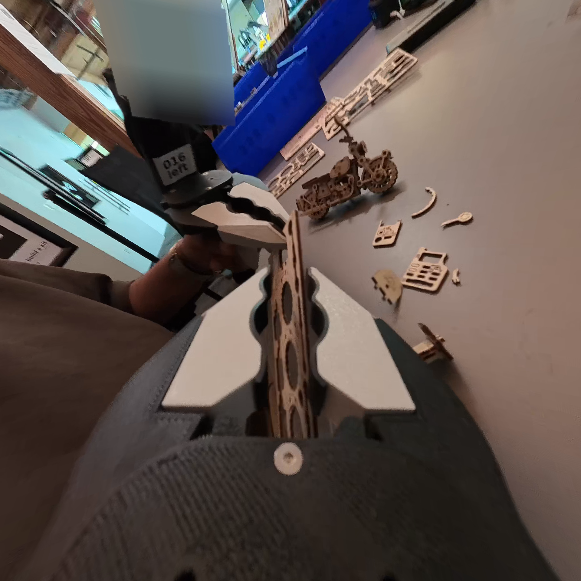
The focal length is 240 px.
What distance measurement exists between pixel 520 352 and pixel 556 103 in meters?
0.22

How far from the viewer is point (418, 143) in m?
0.28

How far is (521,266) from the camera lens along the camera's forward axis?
0.15 metres

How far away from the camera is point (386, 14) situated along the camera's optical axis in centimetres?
58.2

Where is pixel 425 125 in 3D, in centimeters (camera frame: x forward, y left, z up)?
(29.4, -16.2, 20.0)

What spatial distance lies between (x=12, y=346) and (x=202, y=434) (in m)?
0.26

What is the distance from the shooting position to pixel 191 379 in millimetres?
70

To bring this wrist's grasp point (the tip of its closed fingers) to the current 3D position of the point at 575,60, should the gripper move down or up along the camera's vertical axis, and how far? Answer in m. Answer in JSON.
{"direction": "up", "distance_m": 0.182}

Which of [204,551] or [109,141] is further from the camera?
[109,141]

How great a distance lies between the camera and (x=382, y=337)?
8.5 cm

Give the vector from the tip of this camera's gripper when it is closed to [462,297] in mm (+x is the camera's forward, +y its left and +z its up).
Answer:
(14, -118, -19)

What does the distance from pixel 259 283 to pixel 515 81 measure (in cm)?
33.4

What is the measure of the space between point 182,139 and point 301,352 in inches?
8.93

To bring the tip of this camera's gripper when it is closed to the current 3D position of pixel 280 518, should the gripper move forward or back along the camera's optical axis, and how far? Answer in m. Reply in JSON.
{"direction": "back", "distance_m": 0.110}

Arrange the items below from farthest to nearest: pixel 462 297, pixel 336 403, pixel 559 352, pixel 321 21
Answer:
pixel 321 21, pixel 462 297, pixel 559 352, pixel 336 403

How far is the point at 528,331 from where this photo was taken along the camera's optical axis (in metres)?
0.14

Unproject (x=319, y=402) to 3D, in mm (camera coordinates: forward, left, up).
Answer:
(77, -9, -35)

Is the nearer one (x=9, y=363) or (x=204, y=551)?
(x=204, y=551)

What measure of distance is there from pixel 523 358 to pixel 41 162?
590.7 centimetres

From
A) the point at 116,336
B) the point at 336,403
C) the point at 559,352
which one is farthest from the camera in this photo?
the point at 116,336

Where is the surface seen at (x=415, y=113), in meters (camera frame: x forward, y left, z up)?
(0.319, -0.163, 0.232)

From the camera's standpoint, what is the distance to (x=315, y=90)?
0.56 meters

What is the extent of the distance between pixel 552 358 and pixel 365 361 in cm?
12.1

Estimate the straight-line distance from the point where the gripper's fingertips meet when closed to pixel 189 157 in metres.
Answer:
0.18

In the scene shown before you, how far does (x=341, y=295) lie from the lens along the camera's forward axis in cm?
10.8

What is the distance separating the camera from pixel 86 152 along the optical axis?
1443 mm

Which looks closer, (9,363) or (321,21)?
(9,363)
